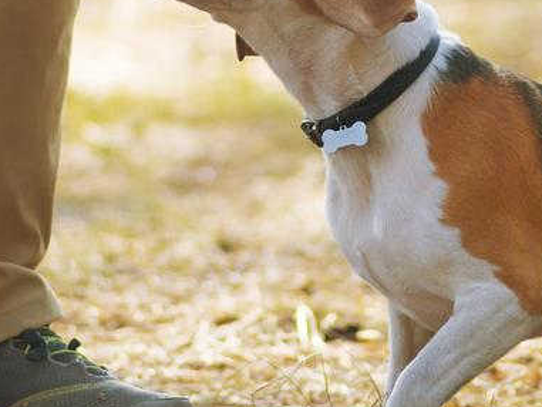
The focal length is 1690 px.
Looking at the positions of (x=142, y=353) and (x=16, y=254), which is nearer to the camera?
(x=16, y=254)

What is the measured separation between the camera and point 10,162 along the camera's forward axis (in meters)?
3.37

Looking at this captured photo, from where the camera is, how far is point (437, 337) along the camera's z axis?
320cm

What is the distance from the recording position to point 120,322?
4.82m

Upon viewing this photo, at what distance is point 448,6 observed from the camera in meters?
9.88

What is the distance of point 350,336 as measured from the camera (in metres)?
4.74

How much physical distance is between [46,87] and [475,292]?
3.11 ft

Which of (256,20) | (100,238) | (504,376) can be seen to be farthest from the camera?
(100,238)

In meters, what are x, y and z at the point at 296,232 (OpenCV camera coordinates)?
(0.09, 0.10, 5.84)

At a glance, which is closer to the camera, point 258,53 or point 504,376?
point 258,53

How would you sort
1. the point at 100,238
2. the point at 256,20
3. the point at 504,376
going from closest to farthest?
the point at 256,20
the point at 504,376
the point at 100,238

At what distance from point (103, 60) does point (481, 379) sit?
512cm

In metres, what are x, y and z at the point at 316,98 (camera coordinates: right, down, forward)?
(0.09, -0.21, 3.38)

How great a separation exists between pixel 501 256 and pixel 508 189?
0.49ft

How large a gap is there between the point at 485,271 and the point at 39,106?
95 centimetres

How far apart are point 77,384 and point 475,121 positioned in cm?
96

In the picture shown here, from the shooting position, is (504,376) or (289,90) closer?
(289,90)

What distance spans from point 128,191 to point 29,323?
122 inches

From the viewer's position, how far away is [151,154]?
23.7 ft

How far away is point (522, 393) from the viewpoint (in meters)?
4.29

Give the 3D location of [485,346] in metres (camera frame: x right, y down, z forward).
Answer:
(0.40, 0.27, 3.20)

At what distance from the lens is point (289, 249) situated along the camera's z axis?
564 cm

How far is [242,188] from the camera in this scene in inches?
258
